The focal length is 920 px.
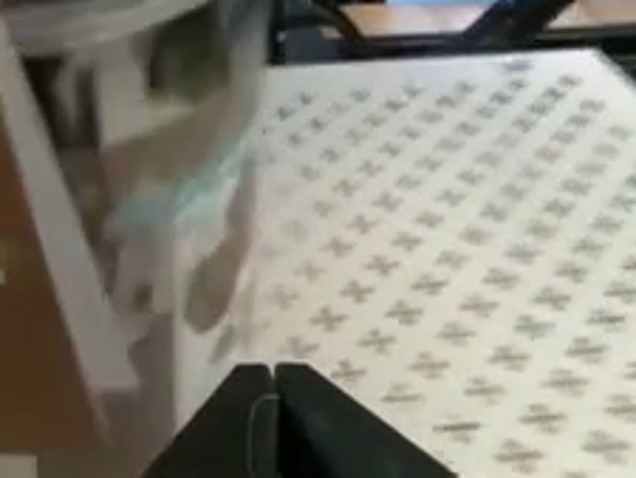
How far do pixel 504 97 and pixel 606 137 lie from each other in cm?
3.1

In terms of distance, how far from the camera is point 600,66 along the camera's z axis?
29.9 centimetres

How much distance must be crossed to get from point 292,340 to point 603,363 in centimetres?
6.1

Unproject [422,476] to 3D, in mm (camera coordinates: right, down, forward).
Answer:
(8, 20, 78)

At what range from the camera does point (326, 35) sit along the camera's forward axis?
63.1 cm

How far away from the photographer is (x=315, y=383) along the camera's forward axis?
10.0 cm

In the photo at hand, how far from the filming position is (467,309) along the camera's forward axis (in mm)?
198

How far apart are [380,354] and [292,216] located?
50 millimetres

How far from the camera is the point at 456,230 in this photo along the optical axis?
0.726 feet

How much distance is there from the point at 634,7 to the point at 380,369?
65.4cm

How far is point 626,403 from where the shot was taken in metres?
0.181

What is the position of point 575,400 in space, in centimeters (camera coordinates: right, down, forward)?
(4.7, 3.0, 18.0)

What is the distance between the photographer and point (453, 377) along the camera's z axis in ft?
0.597

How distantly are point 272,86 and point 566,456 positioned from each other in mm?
146

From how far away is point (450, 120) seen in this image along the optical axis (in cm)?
26.4

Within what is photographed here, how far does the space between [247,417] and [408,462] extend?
17 mm

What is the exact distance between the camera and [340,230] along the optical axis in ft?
0.717

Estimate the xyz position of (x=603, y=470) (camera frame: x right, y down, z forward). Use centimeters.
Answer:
(4.8, 4.0, 16.6)
